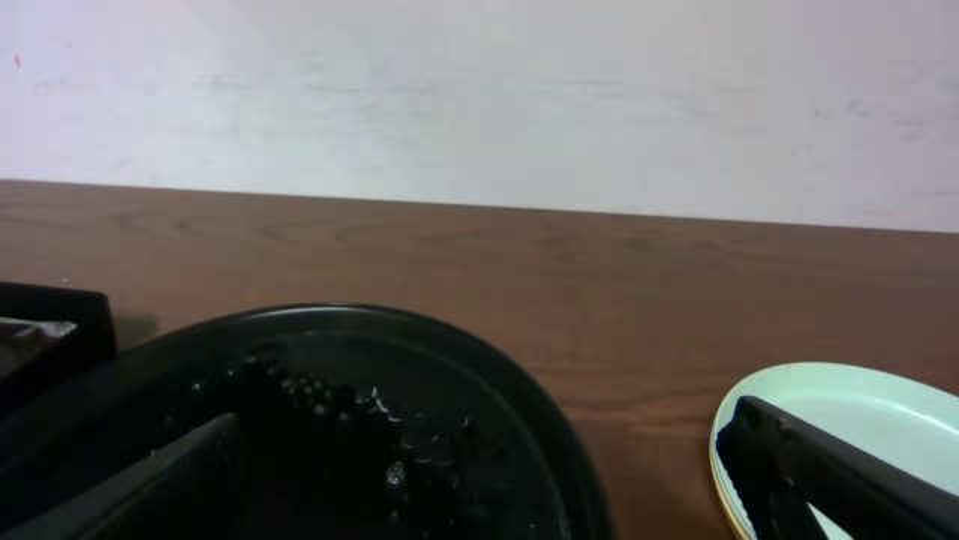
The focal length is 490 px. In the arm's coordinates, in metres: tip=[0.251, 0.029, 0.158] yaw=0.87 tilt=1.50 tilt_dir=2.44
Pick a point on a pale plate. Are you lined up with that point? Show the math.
Pale plate: pixel (887, 413)
Spot straight below the gripper: below the image
Offset right in the image ~ 0.256 m
Offset up in the image ~ 0.154 m
Image right, in the arm's axes = (cos(yaw), sin(yaw)) = (cos(0.87), sin(0.87)) = (0.645, 0.764)
Image up, in the arm's axes = (-sin(yaw), cos(yaw)) = (-0.764, 0.645)
Move = offset right * image right + offset up * image up = 0.256 * (0.645, 0.764) + 0.154 * (-0.764, 0.645) = (0.047, 0.295) m
Target = tip + move = (0.251, 0.029) + (0.047, 0.295) = (0.298, 0.324) m
Distance to move = sqrt(0.047**2 + 0.295**2) = 0.299 m
Lined up (within 0.02 m)? 0.299 >= 0.02, so no
